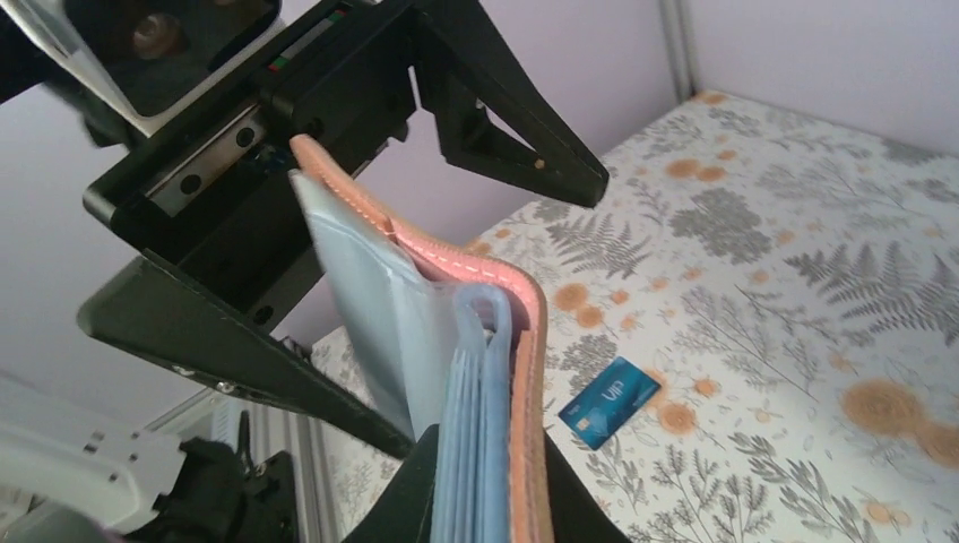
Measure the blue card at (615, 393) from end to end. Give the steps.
True span ≈ 8.5 cm
Edge pixels: (575, 433), (640, 370)
Span in pixels = sqrt((640 - 575)^2 + (433 - 370)^2) = 91 px
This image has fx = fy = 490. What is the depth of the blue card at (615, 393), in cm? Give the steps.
Distance from the camera = focal length * true span / span in pixels = 490 * 8.5 / 91 = 45.8 cm
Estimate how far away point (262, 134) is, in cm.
14.1
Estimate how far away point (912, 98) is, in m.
0.484
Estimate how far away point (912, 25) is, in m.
0.446
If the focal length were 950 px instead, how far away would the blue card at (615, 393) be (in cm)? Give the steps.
Distance from the camera = focal length * true span / span in pixels = 950 * 8.5 / 91 = 88.7 cm
